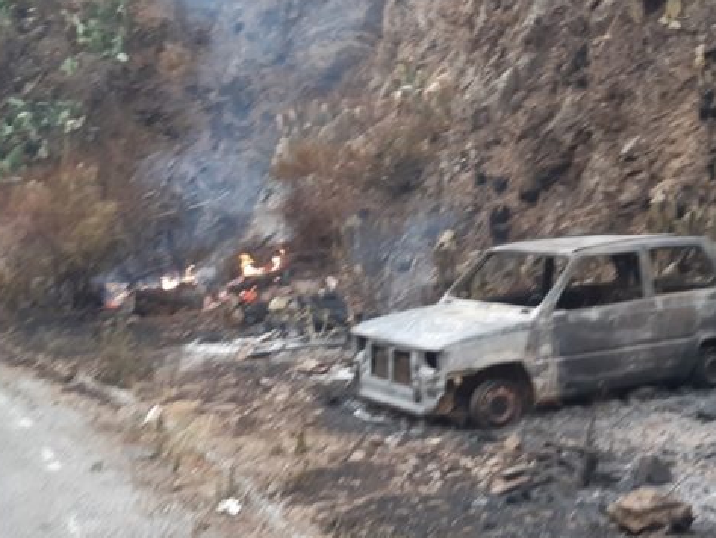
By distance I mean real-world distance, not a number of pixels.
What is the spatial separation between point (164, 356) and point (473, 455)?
688 centimetres

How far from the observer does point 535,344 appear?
9.36m

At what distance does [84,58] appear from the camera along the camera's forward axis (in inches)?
1125

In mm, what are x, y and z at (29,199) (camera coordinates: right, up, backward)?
(-5139, 1096, -19316)

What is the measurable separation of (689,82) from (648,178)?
142 centimetres

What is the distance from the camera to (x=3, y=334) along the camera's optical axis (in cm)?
1901

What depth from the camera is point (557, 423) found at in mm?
9280

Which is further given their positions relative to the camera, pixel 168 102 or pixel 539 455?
pixel 168 102

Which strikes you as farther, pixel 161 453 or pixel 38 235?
pixel 38 235

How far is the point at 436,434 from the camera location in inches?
364

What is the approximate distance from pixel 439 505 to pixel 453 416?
1.88m

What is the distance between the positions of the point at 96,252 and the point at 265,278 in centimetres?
340

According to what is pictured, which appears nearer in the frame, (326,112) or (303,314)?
(303,314)

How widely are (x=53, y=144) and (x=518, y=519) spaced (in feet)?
67.0

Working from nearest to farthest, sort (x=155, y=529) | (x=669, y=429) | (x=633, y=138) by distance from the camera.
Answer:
(x=155, y=529), (x=669, y=429), (x=633, y=138)

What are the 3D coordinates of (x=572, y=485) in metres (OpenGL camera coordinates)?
(1.33, -1.34, -7.54)

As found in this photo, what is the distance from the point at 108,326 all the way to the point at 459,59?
7053mm

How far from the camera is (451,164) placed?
17576mm

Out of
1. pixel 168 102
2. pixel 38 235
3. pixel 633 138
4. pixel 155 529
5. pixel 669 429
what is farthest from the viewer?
pixel 168 102

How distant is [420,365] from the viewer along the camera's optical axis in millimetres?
9168

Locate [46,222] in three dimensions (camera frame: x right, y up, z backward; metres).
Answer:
(-4.85, 0.74, -19.19)

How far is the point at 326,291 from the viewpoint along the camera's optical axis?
16.6 metres

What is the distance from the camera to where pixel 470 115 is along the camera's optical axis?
17.9 m
